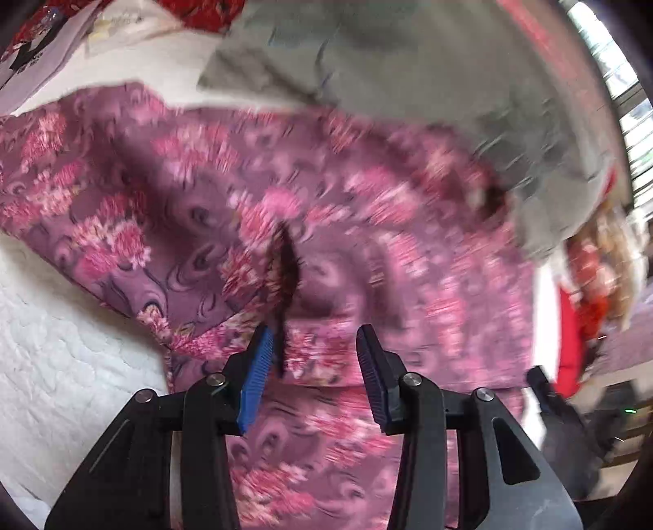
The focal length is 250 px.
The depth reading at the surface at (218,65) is 17.3 centimetres.
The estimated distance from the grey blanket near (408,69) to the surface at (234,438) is 33.1 centimetres.
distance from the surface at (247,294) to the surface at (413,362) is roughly 11.5 centimetres
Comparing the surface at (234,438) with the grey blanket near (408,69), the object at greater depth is the grey blanket near (408,69).
